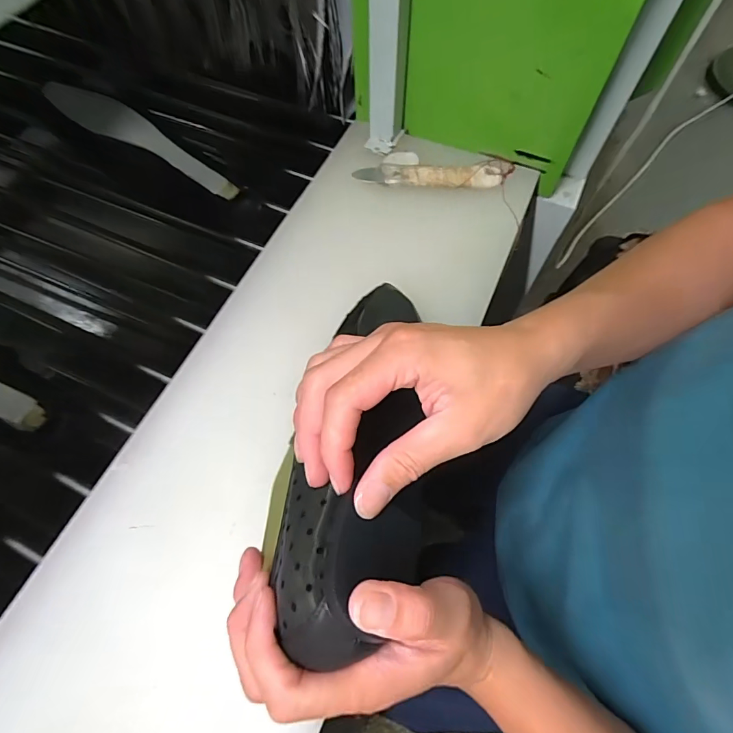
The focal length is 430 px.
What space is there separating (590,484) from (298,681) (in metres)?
0.227

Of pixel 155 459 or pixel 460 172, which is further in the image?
pixel 460 172

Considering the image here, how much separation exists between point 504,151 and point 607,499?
0.401 m

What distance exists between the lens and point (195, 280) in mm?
755

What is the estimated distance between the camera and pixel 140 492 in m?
0.355

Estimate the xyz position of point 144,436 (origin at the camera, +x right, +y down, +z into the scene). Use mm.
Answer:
(-192, 60, 373)

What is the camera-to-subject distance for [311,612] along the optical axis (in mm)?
207

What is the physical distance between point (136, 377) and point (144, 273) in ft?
0.602

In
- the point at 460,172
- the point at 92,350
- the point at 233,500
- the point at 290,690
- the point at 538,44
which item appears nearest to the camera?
the point at 290,690

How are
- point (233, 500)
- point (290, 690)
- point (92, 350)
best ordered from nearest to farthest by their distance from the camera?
point (290, 690), point (233, 500), point (92, 350)

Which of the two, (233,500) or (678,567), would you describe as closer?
(678,567)

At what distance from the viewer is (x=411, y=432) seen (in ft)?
0.783

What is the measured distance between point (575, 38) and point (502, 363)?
1.116ft

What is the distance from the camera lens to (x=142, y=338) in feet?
2.487

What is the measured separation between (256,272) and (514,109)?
0.323 metres

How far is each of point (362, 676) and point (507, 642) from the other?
0.348 feet

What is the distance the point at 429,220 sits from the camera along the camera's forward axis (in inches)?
18.71

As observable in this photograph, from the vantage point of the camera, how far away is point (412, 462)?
0.754 feet

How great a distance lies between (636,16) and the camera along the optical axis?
0.355m

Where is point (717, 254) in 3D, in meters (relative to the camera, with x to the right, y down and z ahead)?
(0.243, -0.078, 0.298)

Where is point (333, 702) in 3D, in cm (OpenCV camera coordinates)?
(-1.6, 16.4, 21.0)

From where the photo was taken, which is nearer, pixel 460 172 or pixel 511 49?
pixel 511 49

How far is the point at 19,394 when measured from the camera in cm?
40.2
